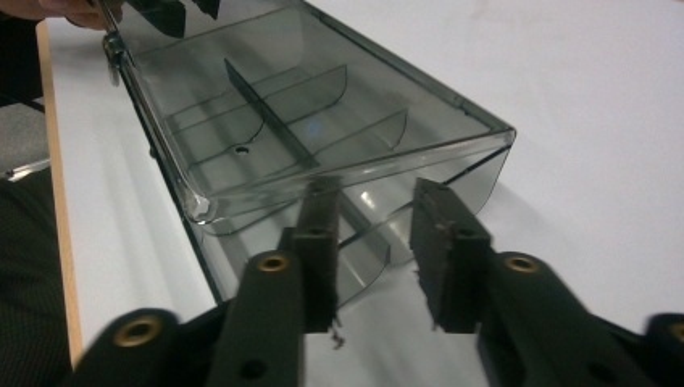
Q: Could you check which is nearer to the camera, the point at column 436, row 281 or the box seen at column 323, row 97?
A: point at column 436, row 281
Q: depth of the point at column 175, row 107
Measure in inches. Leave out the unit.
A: 9.3
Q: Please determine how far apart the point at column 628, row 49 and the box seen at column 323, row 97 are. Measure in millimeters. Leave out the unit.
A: 237
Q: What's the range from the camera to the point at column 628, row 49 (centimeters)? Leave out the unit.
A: 26.5
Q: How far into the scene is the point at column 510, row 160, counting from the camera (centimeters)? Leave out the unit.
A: 19.5
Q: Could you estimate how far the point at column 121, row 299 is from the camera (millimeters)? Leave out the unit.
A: 155
